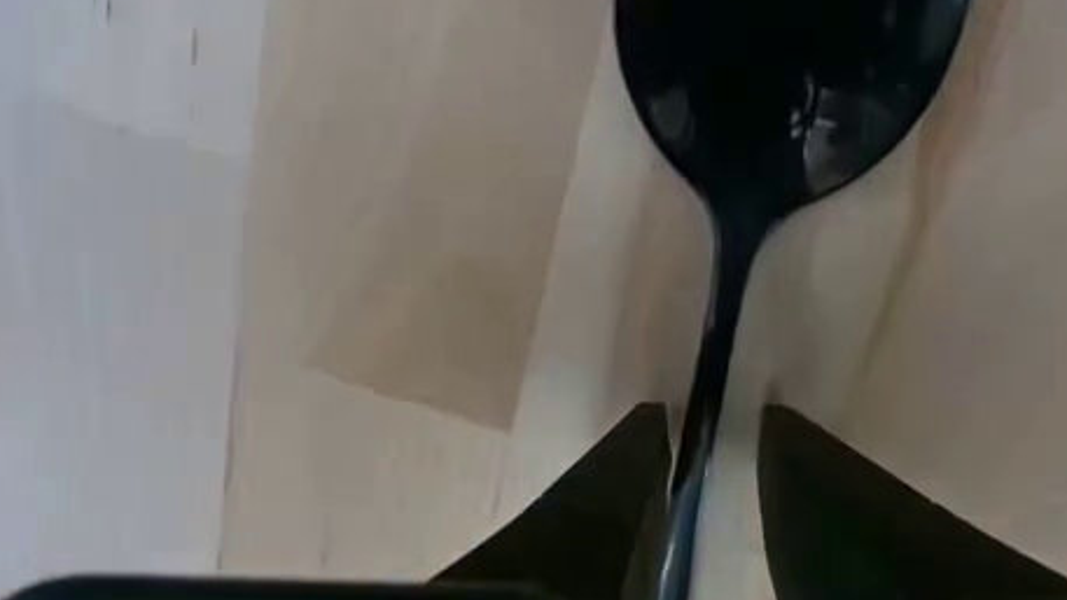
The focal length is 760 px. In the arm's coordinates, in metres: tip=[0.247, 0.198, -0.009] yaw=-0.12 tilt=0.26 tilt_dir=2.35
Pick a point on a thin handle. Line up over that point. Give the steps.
Thin handle: pixel (706, 379)
Where the gripper would land: (711, 439)
Gap right in the image ~ -0.001 m
Gap up in the image ~ 0.009 m
Image right, in the arm's axes = (cos(yaw), sin(yaw)) = (cos(-0.12), sin(-0.12)) = (0.993, -0.120)
Image up, in the arm's axes = (-sin(yaw), cos(yaw)) = (0.120, 0.993)
Move = gap right * image right + gap up * image up = -0.001 * (0.993, -0.120) + 0.009 * (0.120, 0.993) = (0.000, 0.009) m
Target = tip + move = (0.247, 0.198) + (0.000, 0.009) = (0.247, 0.207) m
Distance to move = sqrt(0.000**2 + 0.009**2) = 0.009 m
Already lined up (within 0.02 m)? 0.009 < 0.02, so yes
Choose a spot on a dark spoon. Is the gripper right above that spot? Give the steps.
Dark spoon: pixel (797, 24)
Where the gripper would land: (711, 439)
Gap right in the image ~ 0.010 m
Gap up in the image ~ 0.056 m
Image right, in the arm's axes = (cos(yaw), sin(yaw)) = (cos(-0.12), sin(-0.12)) = (0.993, -0.120)
Image up, in the arm's axes = (-sin(yaw), cos(yaw)) = (0.120, 0.993)
Move = gap right * image right + gap up * image up = 0.010 * (0.993, -0.120) + 0.056 * (0.120, 0.993) = (0.017, 0.054) m
Target = tip + move = (0.247, 0.198) + (0.017, 0.054) = (0.264, 0.252) m
Distance to move = sqrt(0.017**2 + 0.054**2) = 0.057 m
Lined up (within 0.02 m)? 0.057 >= 0.02, so no
